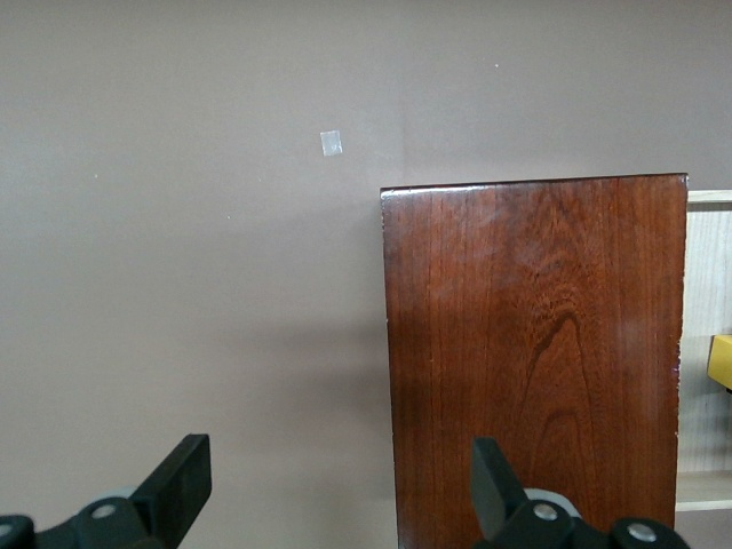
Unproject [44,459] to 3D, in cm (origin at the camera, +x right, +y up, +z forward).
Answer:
(-46.9, -25.9, 63.3)

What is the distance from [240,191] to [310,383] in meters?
0.275

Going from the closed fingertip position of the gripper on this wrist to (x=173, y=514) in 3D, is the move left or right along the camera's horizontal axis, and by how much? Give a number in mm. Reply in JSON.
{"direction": "left", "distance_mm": 45}

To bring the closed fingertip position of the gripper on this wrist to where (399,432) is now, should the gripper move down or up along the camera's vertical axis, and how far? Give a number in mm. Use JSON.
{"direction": "down", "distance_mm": 75}

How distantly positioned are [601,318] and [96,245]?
61.2 cm

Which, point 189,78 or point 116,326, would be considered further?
point 116,326

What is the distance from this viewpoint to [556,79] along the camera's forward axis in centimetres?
55.5

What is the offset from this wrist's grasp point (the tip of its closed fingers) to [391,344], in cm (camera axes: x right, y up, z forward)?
(3.0, 0.5, 22.2)

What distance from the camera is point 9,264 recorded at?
599 mm

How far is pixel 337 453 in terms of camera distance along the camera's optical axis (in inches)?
24.56

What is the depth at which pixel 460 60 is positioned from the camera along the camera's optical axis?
55.4 centimetres

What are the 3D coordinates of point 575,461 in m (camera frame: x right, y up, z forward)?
(0.187, -0.165, 0.398)

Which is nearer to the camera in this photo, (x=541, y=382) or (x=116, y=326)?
(x=541, y=382)

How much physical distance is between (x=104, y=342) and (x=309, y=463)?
1.089 ft

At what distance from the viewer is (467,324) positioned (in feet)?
1.258

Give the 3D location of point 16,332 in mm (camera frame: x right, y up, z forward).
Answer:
(-491, -73, 611)

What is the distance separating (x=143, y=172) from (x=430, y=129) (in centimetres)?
37.9

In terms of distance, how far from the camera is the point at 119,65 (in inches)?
22.13

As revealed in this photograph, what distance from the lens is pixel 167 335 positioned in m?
0.607

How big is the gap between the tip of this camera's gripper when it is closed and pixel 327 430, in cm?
48.2

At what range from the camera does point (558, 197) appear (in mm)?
369

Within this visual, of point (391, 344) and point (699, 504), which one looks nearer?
point (391, 344)

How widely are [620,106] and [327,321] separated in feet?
1.536

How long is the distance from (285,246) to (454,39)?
0.339m

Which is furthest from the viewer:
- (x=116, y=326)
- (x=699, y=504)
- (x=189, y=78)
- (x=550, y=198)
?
(x=116, y=326)

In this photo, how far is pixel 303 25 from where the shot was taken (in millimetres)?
552

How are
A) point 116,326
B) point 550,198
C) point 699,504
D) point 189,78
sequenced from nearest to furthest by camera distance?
point 550,198 → point 699,504 → point 189,78 → point 116,326
